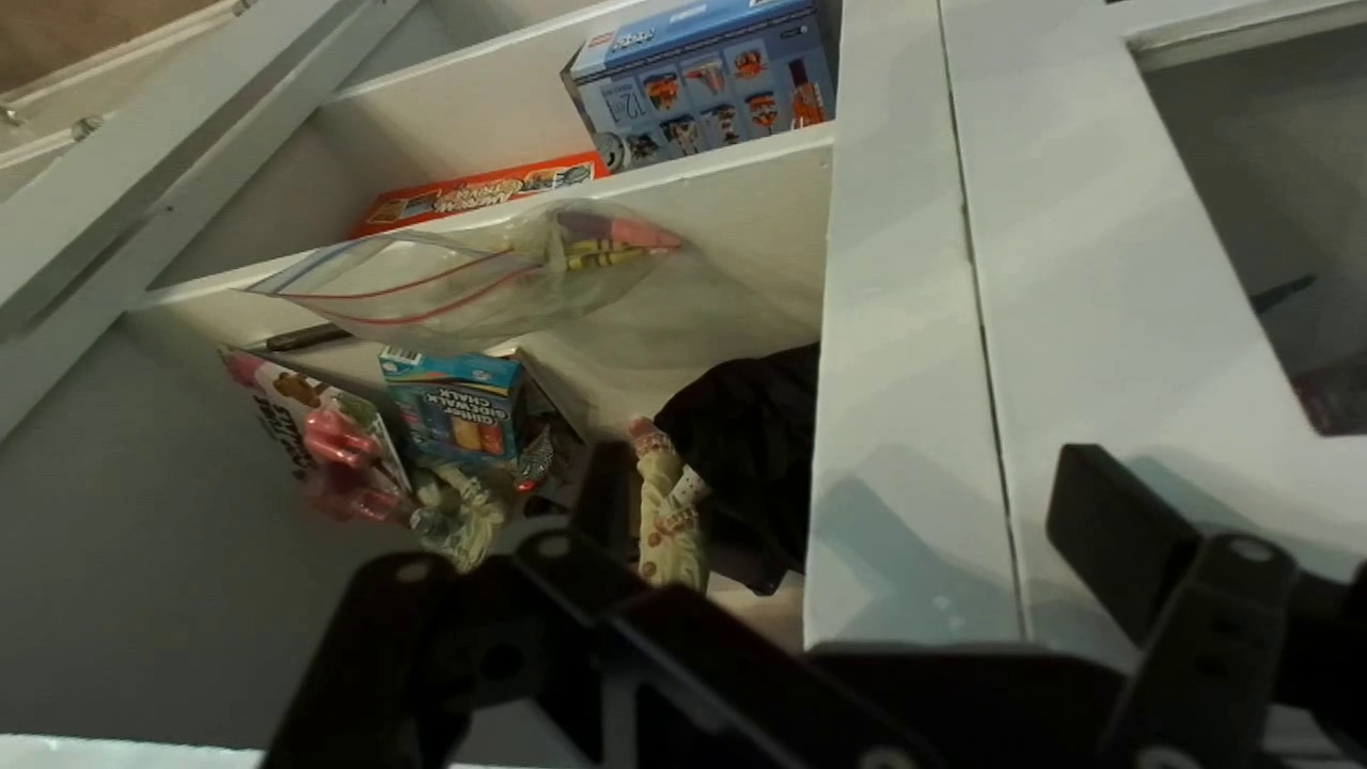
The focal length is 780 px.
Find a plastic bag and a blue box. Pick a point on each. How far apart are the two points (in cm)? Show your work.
Plastic bag: at (439, 295), depth ≈ 35.9 cm
Blue box: at (695, 81), depth ≈ 59.5 cm
Difference in the image plane ≈ 22.4 cm
Depth difference = 59.5 - 35.9 = 23.6 cm
Straight-line distance = √(difference in the image plane² + depth difference²) = √(22.4² + 23.6²) = 32.5 cm
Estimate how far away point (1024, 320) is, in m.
0.21
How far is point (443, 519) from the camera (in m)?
0.60
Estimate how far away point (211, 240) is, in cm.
61.6
